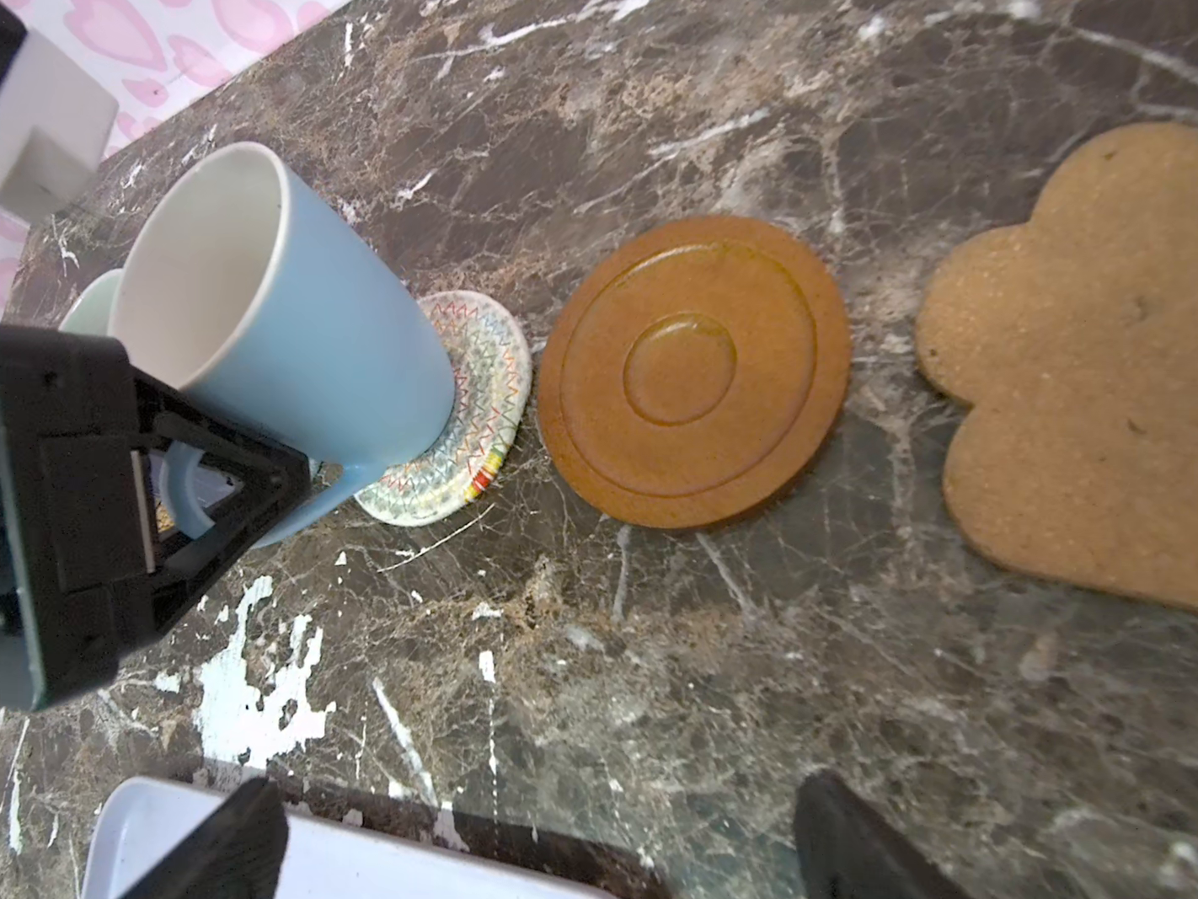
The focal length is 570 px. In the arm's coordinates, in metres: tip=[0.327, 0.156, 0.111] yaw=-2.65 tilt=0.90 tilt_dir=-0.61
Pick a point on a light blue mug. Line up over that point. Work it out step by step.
Light blue mug: pixel (291, 329)
Spot straight below the gripper: (689, 743)
Gap right in the image ≈ -0.079 m
Gap up in the image ≈ 0.109 m
Image right, in the arm's axes = (cos(yaw), sin(yaw)) = (cos(-2.65), sin(-2.65)) = (-0.882, -0.472)
Image up, in the arm's axes = (-sin(yaw), cos(yaw)) = (0.472, -0.882)
Move = gap right × image right + gap up × image up = -0.079 × (-0.882, -0.472) + 0.109 × (0.472, -0.882) = (0.121, -0.059) m
Goal = tip + move = (0.327, 0.156) + (0.121, -0.059) = (0.448, 0.097) m
Distance to move = √(0.121² + (-0.059)²) = 0.135 m
Already lined up (within 0.02 m)? 0.135 ≥ 0.02, so no
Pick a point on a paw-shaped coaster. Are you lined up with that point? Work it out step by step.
Paw-shaped coaster: pixel (1151, 399)
Spot straight below the gripper: (689, 743)
Gap right in the image ≈ 0.124 m
Gap up in the image ≈ 0.079 m
Image right, in the arm's axes = (cos(yaw), sin(yaw)) = (cos(-2.65), sin(-2.65)) = (-0.882, -0.472)
Image up, in the arm's axes = (-sin(yaw), cos(yaw)) = (0.472, -0.882)
Move = gap right × image right + gap up × image up = 0.124 × (-0.882, -0.472) + 0.079 × (0.472, -0.882) = (-0.072, -0.128) m
Goal = tip + move = (0.327, 0.156) + (-0.072, -0.128) = (0.255, 0.028) m
Distance to move = √((-0.072)² + (-0.128)²) = 0.147 m
Lined up (within 0.02 m)? 0.147 ≥ 0.02, so no
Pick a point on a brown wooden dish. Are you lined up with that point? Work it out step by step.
Brown wooden dish: pixel (694, 372)
Spot straight below the gripper: (689, 743)
Gap right in the image ≈ 0.014 m
Gap up in the image ≈ 0.114 m
Image right, in the arm's axes = (cos(yaw), sin(yaw)) = (cos(-2.65), sin(-2.65)) = (-0.882, -0.472)
Image up, in the arm's axes = (-sin(yaw), cos(yaw)) = (0.472, -0.882)
Move = gap right × image right + gap up × image up = 0.014 × (-0.882, -0.472) + 0.114 × (0.472, -0.882) = (0.041, -0.107) m
Goal = tip + move = (0.327, 0.156) + (0.041, -0.107) = (0.368, 0.049) m
Distance to move = √(0.041² + (-0.107)²) = 0.115 m
Lined up (within 0.02 m)? 0.115 ≥ 0.02, so no
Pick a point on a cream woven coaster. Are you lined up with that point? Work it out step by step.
Cream woven coaster: pixel (476, 433)
Spot straight below the gripper: (689, 743)
Gap right in the image ≈ -0.079 m
Gap up in the image ≈ 0.111 m
Image right, in the arm's axes = (cos(yaw), sin(yaw)) = (cos(-2.65), sin(-2.65)) = (-0.882, -0.472)
Image up, in the arm's axes = (-sin(yaw), cos(yaw)) = (0.472, -0.882)
Move = gap right × image right + gap up × image up = -0.079 × (-0.882, -0.472) + 0.111 × (0.472, -0.882) = (0.122, -0.061) m
Goal = tip + move = (0.327, 0.156) + (0.122, -0.061) = (0.449, 0.095) m
Distance to move = √(0.122² + (-0.061)²) = 0.136 m
Lined up (within 0.02 m)? 0.136 ≥ 0.02, so no
